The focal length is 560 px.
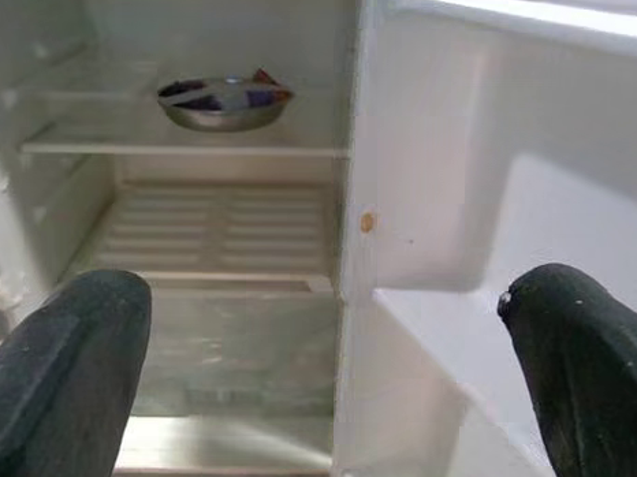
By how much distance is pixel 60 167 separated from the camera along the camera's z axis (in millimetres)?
608

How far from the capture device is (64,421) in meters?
0.06

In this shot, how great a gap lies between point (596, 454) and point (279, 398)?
2.292 feet

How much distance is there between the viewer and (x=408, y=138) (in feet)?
1.13

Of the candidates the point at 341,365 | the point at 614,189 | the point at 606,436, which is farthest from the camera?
the point at 341,365

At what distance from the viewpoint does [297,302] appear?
643mm

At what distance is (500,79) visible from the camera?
32.8 cm

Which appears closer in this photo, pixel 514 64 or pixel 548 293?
pixel 548 293

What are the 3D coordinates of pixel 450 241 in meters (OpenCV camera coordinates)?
(0.089, 0.002, 0.379)

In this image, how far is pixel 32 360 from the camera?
0.06 metres

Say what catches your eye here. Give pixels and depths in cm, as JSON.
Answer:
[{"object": "bowl", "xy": [223, 101], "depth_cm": 60.8}]

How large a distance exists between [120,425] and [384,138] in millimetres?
283

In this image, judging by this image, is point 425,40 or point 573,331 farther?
point 425,40

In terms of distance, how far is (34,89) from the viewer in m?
0.54

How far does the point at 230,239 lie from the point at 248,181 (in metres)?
0.17

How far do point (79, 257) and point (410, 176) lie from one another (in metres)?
0.46

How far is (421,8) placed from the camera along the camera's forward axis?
29.5cm

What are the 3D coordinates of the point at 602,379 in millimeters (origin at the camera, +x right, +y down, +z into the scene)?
(38, 19, 74)
